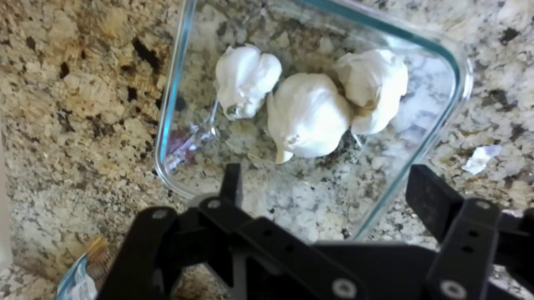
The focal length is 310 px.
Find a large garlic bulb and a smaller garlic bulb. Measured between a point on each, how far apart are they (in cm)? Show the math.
Large garlic bulb: pixel (308, 114), depth ≈ 19.8 cm
Smaller garlic bulb: pixel (246, 81), depth ≈ 21.8 cm
Difference in the image plane ≈ 5.0 cm
Depth difference = 21.8 - 19.8 = 2.0 cm
Straight-line distance = √(difference in the image plane² + depth difference²) = √(5.0² + 2.0²) = 5.4 cm
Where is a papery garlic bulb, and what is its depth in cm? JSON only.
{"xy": [375, 89], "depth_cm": 18.7}
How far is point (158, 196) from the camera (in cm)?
33.0
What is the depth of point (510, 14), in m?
0.191
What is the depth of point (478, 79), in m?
0.211
